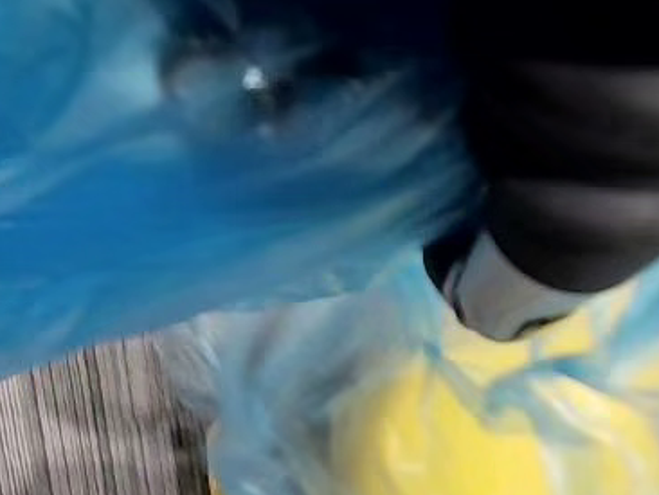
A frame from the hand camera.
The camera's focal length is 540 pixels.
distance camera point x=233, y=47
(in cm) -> about 8.2 centimetres
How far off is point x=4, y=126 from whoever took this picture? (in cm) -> about 10.4 centimetres
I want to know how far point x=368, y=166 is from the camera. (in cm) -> about 8.0 centimetres
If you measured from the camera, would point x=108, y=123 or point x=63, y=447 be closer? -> point x=108, y=123
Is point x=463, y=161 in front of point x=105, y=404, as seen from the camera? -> yes
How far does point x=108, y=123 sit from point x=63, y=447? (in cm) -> about 56.9 centimetres
